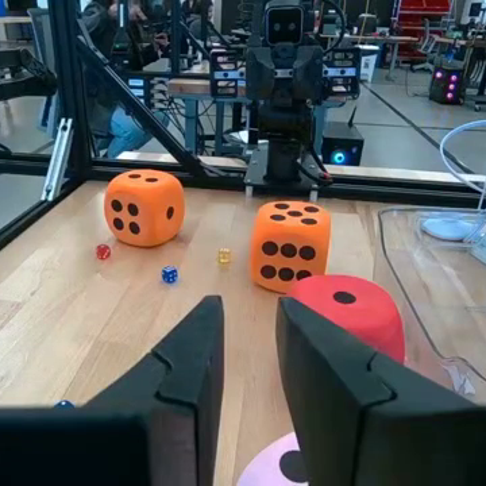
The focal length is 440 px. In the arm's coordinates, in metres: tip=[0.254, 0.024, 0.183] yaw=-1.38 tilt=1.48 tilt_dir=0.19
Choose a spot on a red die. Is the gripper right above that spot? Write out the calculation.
Red die: at (343, 297)
Spot straight below the gripper: below the image
Offset right in the image ≈ 0.090 m
Offset up in the image ≈ 0.189 m
Image right, in the arm's axes = (cos(yaw), sin(yaw)) = (cos(-1.38), sin(-1.38)) = (0.190, -0.982)
Image up, in the arm's axes = (-sin(yaw), cos(yaw)) = (0.982, 0.190)
Move = offset right · image right + offset up · image up = 0.090 · (0.190, -0.982) + 0.189 · (0.982, 0.190) = (0.203, -0.052) m
Target = tip + move = (0.254, 0.024) + (0.203, -0.052) = (0.457, -0.028) m
Length of the move = √(0.203² + (-0.052)²) = 0.210 m
Lined up (within 0.02 m)? 0.210 ≥ 0.02, so no
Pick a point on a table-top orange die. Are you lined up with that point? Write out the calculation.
Table-top orange die: at (145, 207)
Spot straight below the gripper: below the image
Offset right in the image ≈ -0.093 m
Offset up in the image ≈ 0.407 m
Image right, in the arm's axes = (cos(yaw), sin(yaw)) = (cos(-1.38), sin(-1.38)) = (0.190, -0.982)
Image up, in the arm's axes = (-sin(yaw), cos(yaw)) = (0.982, 0.190)
Move = offset right · image right + offset up · image up = -0.093 · (0.190, -0.982) + 0.407 · (0.982, 0.190) = (0.382, 0.169) m
Target = tip + move = (0.254, 0.024) + (0.382, 0.169) = (0.636, 0.193) m
Length of the move = √(0.382² + 0.169²) = 0.418 m
Lined up (within 0.02 m)? 0.418 ≥ 0.02, so no
